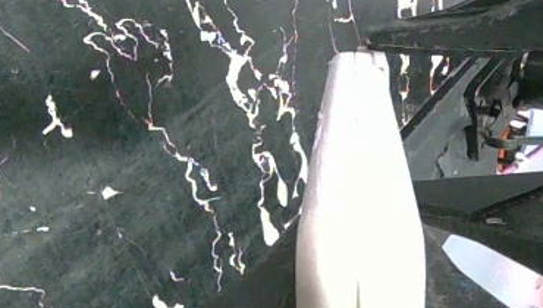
Q: Estimate depth: pixel [100, 257].
A: 24.0 centimeters
Q: Find the depth of pixel [172, 170].
A: 25.7 centimeters
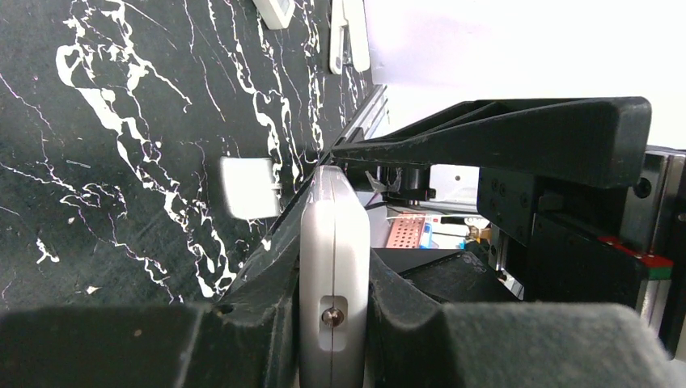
Q: Estimate depth: pixel [612, 128].
A: 8.6 centimeters
Q: Find the depth of pixel [222, 181].
A: 29.9 centimeters
